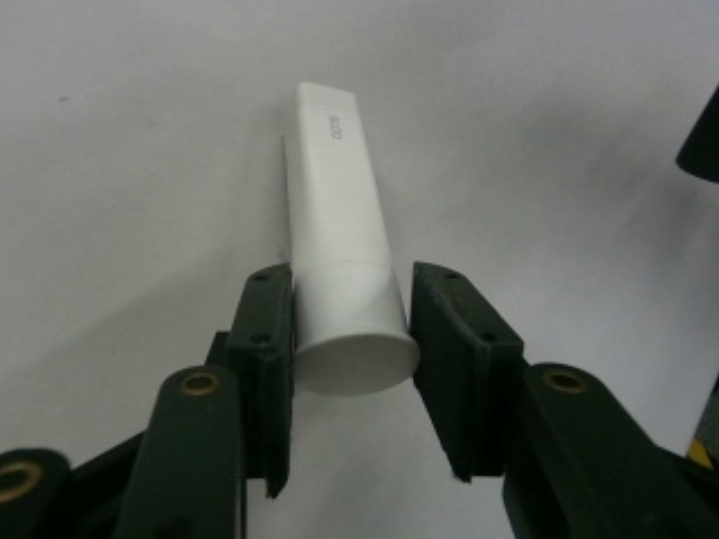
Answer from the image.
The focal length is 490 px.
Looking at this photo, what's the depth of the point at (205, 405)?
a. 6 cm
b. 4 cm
a. 6 cm
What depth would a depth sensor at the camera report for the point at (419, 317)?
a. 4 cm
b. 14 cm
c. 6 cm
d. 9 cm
d. 9 cm
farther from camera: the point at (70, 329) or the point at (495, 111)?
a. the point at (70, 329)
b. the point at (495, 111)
b. the point at (495, 111)
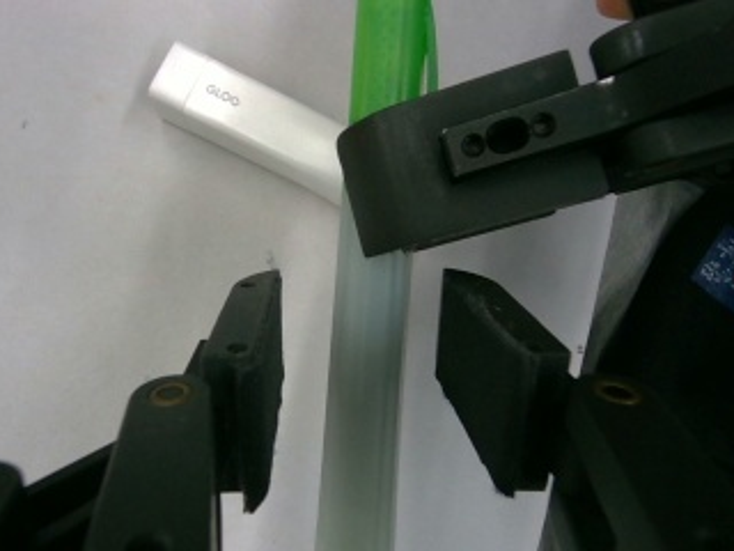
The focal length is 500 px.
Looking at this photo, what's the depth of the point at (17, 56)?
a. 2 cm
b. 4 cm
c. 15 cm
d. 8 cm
c. 15 cm
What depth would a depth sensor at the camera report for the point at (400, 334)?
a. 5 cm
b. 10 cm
b. 10 cm
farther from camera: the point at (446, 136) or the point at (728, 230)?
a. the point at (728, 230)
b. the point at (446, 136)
a. the point at (728, 230)
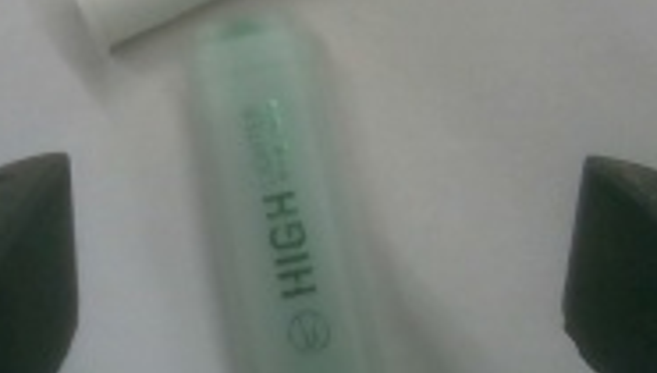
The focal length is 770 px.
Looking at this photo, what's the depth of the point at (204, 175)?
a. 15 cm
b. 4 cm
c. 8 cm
a. 15 cm
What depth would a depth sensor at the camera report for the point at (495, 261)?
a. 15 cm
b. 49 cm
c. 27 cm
a. 15 cm
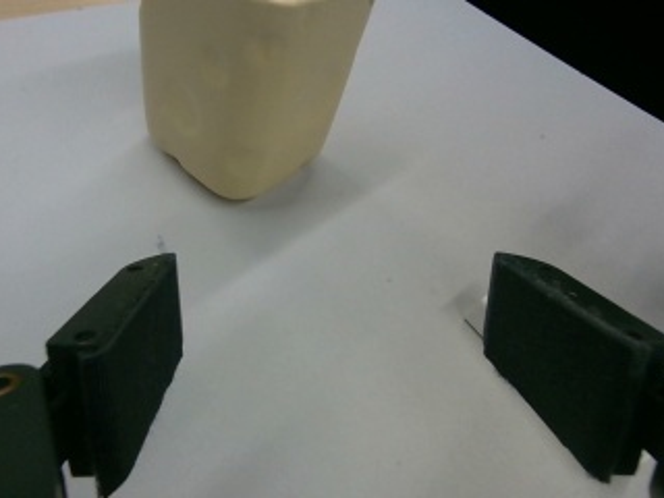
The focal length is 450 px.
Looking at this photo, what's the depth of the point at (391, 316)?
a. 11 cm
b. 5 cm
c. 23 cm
c. 23 cm
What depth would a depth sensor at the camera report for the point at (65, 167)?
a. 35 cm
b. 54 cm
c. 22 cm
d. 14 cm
c. 22 cm
